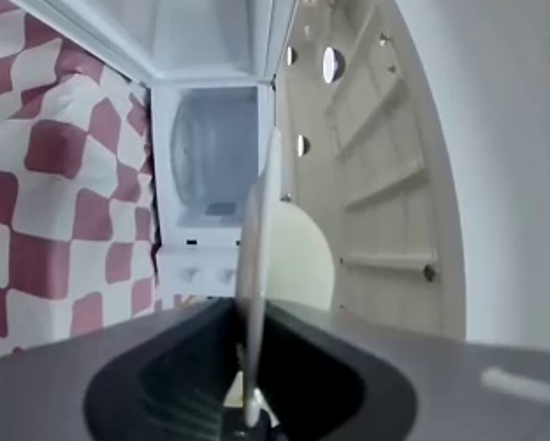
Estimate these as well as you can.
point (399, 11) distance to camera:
157.7 cm
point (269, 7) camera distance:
20.0 cm
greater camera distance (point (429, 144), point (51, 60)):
point (429, 144)
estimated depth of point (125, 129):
37.5 cm
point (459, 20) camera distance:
162.5 cm
